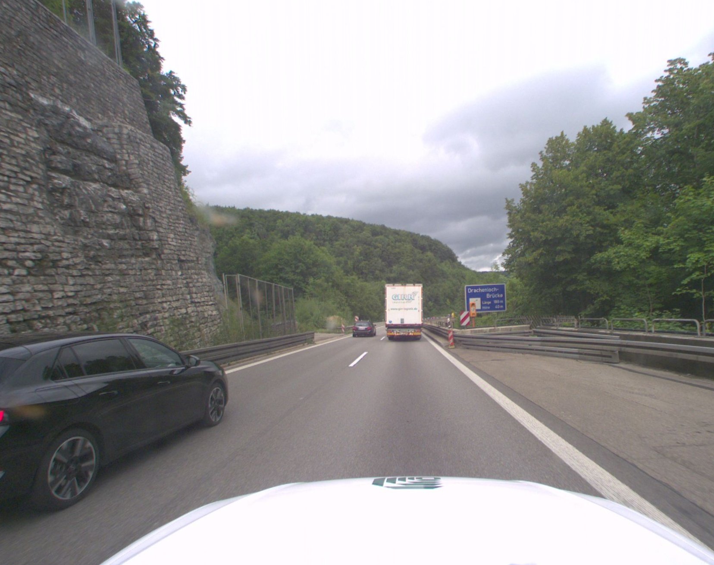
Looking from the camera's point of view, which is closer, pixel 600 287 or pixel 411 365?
pixel 411 365

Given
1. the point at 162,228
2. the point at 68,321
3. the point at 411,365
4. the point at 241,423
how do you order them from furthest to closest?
the point at 162,228
the point at 411,365
the point at 68,321
the point at 241,423

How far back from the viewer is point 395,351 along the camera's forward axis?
63.1 ft

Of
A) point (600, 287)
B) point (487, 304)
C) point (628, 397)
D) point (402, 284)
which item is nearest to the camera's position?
point (628, 397)

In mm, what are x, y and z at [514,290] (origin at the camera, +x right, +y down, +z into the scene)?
(14230, 715, 36178)

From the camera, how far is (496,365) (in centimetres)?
1274

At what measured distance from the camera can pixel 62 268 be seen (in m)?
10.8

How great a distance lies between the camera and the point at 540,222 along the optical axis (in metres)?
20.2

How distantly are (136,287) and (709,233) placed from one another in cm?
2008

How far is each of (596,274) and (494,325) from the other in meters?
6.06

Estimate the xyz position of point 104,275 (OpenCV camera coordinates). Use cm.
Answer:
(-669, -13, 1216)

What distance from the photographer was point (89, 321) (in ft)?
35.8

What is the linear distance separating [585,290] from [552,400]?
19.0 meters

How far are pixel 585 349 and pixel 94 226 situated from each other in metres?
15.0

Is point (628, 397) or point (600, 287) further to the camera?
point (600, 287)

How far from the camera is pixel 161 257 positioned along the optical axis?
1548cm

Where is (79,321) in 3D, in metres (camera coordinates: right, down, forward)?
(-6.44, 0.96, 10.60)

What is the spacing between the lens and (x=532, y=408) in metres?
6.40

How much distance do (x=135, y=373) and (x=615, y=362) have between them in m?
11.9

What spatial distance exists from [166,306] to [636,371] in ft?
46.4

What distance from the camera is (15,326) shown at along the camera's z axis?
9.01 metres

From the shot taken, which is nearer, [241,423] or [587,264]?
[241,423]

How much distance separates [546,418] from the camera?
5.76 meters
